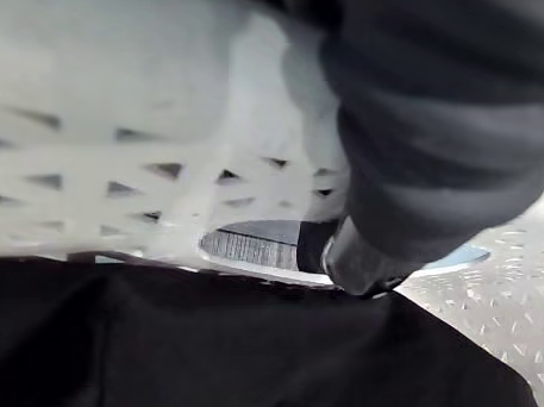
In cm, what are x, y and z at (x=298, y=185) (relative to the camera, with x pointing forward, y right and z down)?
(9.2, 0.7, -0.5)

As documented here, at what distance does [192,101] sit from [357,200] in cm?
3.9

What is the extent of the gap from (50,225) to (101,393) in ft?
0.258

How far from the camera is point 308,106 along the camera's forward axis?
7.0 cm

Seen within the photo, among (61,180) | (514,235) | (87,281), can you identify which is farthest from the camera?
(87,281)

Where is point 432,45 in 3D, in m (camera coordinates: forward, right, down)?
(0.044, 0.020, -0.020)

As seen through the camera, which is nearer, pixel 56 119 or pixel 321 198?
pixel 56 119

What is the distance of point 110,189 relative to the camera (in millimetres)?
94

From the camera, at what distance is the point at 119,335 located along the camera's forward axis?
15.3 centimetres

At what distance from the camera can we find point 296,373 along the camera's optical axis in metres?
0.148

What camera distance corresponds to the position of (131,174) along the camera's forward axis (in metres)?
0.089

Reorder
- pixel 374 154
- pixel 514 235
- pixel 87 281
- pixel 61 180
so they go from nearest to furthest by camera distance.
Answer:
pixel 374 154
pixel 61 180
pixel 514 235
pixel 87 281

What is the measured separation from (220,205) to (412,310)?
11.6 cm

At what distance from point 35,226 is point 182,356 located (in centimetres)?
7.2

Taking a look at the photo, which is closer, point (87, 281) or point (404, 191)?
point (404, 191)

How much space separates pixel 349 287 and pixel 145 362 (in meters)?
0.091

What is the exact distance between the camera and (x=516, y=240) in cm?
14.6

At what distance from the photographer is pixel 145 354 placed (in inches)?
5.92

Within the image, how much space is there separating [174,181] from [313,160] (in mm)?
34

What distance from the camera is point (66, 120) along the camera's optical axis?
0.075m

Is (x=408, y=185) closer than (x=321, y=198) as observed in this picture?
Yes

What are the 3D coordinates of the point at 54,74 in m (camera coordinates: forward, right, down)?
(0.067, -0.036, -0.021)

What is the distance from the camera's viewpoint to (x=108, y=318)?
6.13 inches
